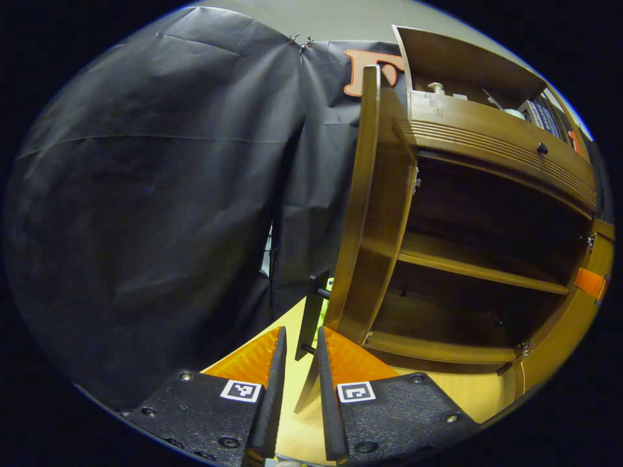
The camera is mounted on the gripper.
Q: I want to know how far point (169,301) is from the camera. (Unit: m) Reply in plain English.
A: Seen from the camera, point (169,301) lies at a depth of 0.396 m.
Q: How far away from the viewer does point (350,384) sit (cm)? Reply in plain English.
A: The distance between the lens and point (350,384) is 6.0 cm.
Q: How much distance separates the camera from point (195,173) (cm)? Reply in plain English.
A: Point (195,173) sits 38.1 cm from the camera.
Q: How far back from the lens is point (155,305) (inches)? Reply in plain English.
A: The estimated depth of point (155,305) from the camera is 14.4 in.
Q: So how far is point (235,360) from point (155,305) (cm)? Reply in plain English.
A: Measured in 3D, the distance from point (235,360) to point (155,305) is 45.2 cm.
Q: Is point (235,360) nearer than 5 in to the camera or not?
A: yes
